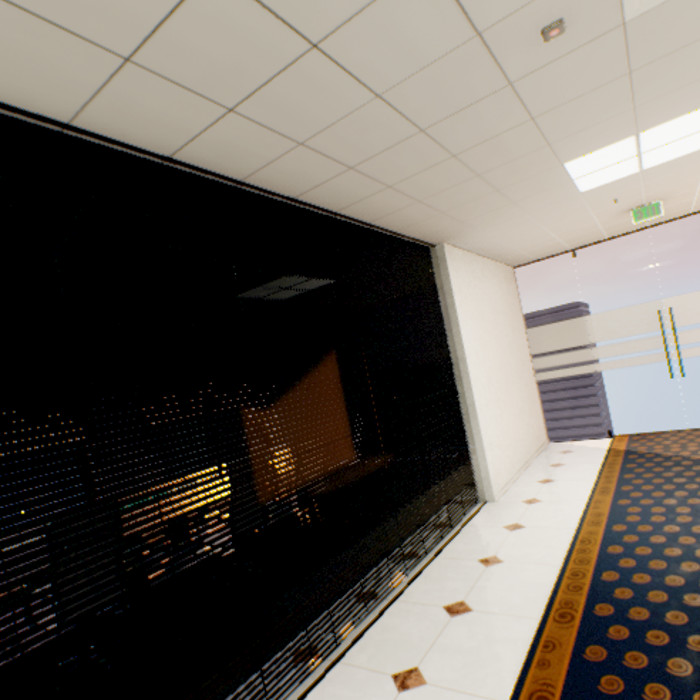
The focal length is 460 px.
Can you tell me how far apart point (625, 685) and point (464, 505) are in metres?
3.11

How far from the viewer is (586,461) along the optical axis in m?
6.02

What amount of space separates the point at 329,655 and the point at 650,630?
1.85 meters

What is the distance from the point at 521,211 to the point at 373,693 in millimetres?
4324

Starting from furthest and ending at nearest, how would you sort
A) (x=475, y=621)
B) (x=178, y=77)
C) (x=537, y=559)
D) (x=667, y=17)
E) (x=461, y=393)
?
(x=461, y=393) → (x=537, y=559) → (x=475, y=621) → (x=667, y=17) → (x=178, y=77)

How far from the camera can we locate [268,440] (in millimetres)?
2694

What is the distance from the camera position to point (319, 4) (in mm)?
1713

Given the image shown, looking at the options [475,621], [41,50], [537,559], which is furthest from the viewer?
[537,559]

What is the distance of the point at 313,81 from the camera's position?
211cm

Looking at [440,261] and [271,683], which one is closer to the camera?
[271,683]

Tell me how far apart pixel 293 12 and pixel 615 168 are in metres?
3.41

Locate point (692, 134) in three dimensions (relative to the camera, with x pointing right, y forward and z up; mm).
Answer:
(2606, 3667, 1622)

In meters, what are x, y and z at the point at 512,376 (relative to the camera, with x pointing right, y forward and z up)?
(2.35, 6.63, -0.41)

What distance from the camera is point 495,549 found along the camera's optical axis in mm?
3826

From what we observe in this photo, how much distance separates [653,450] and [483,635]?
455 centimetres

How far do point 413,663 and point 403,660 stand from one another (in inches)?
2.7

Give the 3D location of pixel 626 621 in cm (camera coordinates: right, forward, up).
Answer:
(159, 253, -157)

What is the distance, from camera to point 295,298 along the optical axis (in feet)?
10.5

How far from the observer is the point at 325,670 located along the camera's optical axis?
259 cm

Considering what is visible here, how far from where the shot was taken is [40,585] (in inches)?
63.3

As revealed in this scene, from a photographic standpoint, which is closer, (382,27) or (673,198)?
(382,27)

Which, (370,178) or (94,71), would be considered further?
(370,178)

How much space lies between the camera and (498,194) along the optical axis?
4.08 metres
